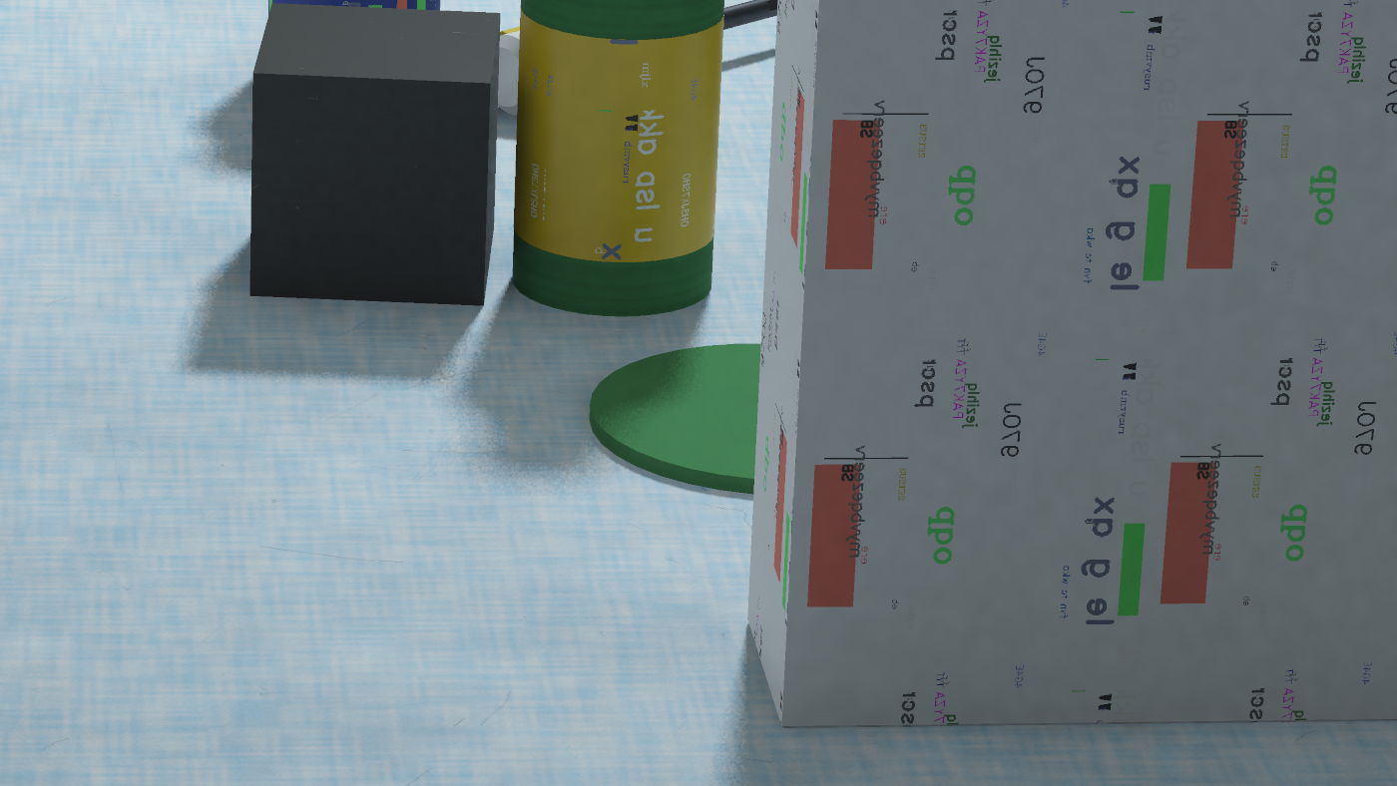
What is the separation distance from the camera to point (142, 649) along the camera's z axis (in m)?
1.24

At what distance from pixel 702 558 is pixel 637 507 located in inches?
1.32

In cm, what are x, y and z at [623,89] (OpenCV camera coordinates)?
(-1.9, -7.8, 142.5)

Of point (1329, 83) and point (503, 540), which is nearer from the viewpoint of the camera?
point (1329, 83)

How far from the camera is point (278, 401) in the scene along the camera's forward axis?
1.38m

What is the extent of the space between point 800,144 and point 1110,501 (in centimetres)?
10.4

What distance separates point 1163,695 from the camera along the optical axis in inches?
48.02

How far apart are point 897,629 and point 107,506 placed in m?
0.21

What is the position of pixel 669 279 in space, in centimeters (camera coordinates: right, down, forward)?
(-0.8, -2.9, 144.9)

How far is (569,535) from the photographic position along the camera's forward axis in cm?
130.9

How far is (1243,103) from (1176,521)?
3.75 inches

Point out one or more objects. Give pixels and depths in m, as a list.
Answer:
- cube (374, 154): 1.436 m

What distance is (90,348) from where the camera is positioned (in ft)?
4.63

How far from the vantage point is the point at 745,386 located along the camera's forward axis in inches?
54.85

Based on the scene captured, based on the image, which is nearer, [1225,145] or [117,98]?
[1225,145]

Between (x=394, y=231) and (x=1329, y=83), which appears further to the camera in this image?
(x=394, y=231)

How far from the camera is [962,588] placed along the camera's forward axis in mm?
1204

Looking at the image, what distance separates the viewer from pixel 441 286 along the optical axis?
144.9 centimetres
